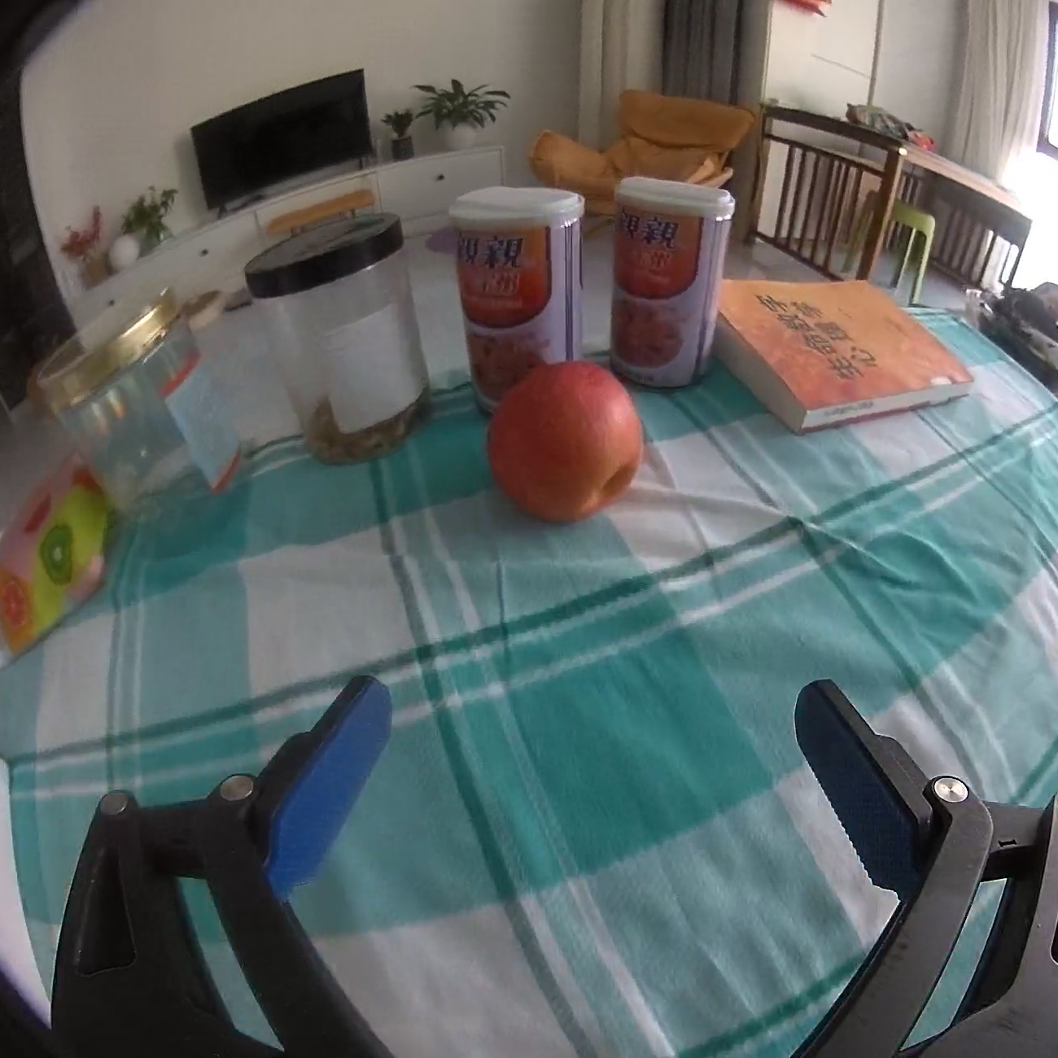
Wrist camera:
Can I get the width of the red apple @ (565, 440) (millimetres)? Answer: about 65 millimeters
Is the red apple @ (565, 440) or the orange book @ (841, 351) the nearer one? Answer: the red apple
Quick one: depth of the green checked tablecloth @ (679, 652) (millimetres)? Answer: about 186 millimeters
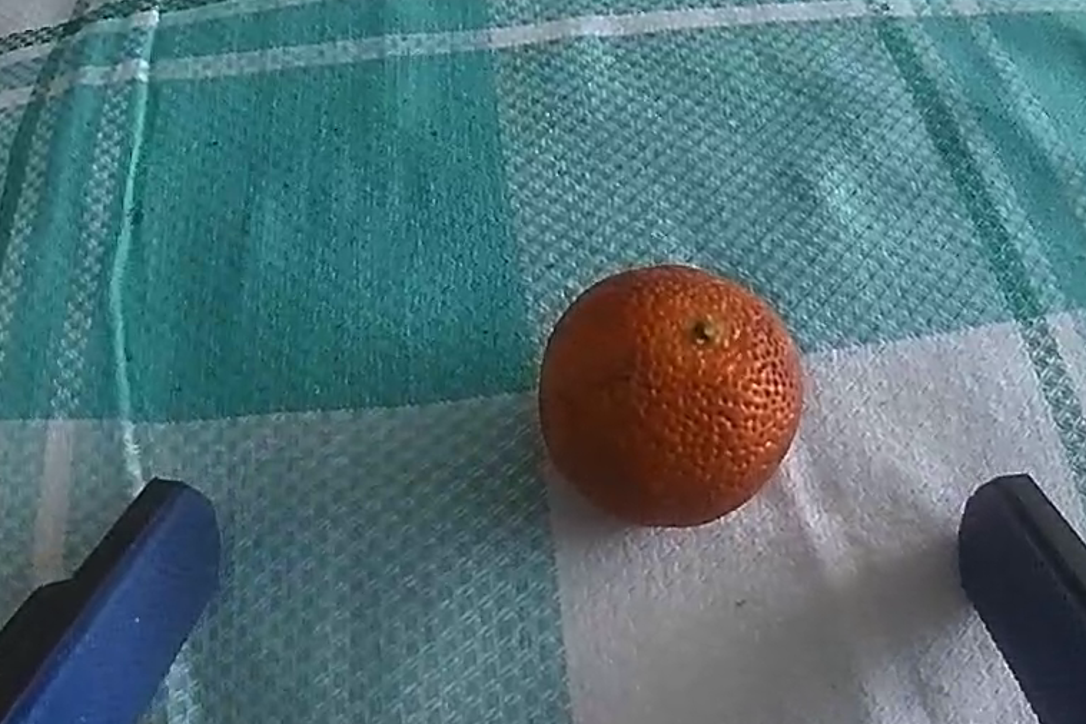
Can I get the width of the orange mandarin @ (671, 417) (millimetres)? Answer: about 31 millimeters
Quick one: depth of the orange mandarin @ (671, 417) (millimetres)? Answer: about 94 millimeters
